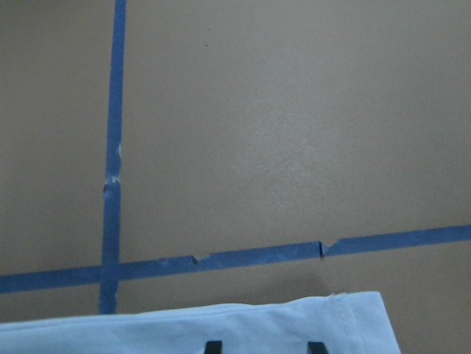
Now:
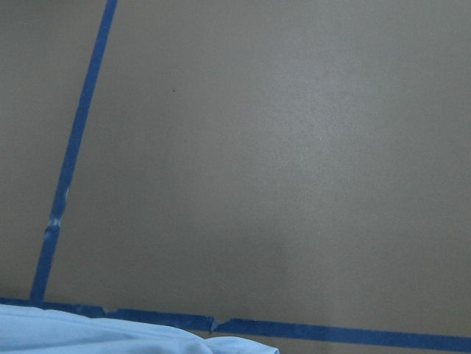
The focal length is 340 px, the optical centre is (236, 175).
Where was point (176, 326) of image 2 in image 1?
[284, 258]
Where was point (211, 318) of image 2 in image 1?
[318, 243]
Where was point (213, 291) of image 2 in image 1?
[310, 216]
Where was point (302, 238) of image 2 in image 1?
[381, 151]
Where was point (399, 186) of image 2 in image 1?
[451, 93]
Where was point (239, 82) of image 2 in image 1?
[268, 31]
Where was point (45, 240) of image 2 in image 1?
[106, 199]
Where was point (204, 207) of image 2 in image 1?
[272, 140]
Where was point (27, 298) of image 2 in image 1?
[99, 263]
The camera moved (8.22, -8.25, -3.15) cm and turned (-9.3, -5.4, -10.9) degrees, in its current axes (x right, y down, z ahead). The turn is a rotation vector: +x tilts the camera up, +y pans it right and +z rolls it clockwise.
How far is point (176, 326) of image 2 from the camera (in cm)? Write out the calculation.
Same point in image 1: (284, 258)
Lens distortion: small
With the camera's turn undone = (284, 258) rotated by (9.3, 5.4, 10.9) degrees = (304, 213)
Disparity in x = 304 - 176 = 128 px
Pixels from centre = 304 - 236 = 68 px
Depth = (focal length · move right - pixels from centre · move ahead) / disparity = (340 · 8.22 - 68 · (-3.15)) / 128 = (2794.8 - (-214.2)) / 128 = 3009 / 128 = 23.5 cm
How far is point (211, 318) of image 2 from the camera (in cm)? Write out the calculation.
Same point in image 1: (318, 243)
Lens distortion: small
With the camera's turn undone = (318, 243) rotated by (9.3, 5.4, 10.9) degrees = (341, 205)
Disparity in x = 341 - 211 = 130 px
Pixels from centre = 341 - 236 = 105 px
Depth = (focal length · move right - pixels from centre · move ahead) / disparity = (340 · 8.22 - 105 · (-3.15)) / 130 = (2794.8 - (-330.75)) / 130 = 3125.55 / 130 = 24.0 cm
